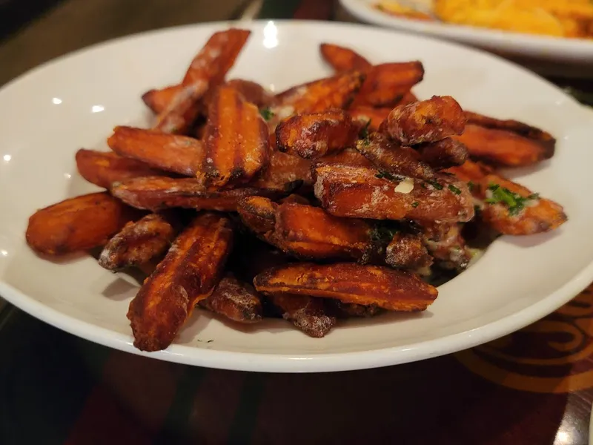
How far is the chopped parsley garnish at (508, 199) from me, looking through this camera? Answer in inches. Tell me briefly.
Around 13.6 inches.
Estimate the distance between the camera and the fried sweet potato wedge at (350, 285). Answer in inches. Tell me briefly.
It's roughly 12.0 inches from the lens.
What's nearer the camera in this picture, the surface at (69, 106) or the surface at (533, 249)? Tell me briefly.
The surface at (533, 249) is in front.
Say the depth of the surface at (513, 136). Answer in inches. Tell me briefly.
15.1 inches from the camera.
Estimate the distance that separates the chopped parsley garnish at (508, 199) and the surface at (533, 249). Answer in inches. Tell me briefly.
I'd say 1.0 inches.
How much distance separates the camera from the surface at (24, 119)? Answer in inches. Tell me briefly.
It's about 16.2 inches away.
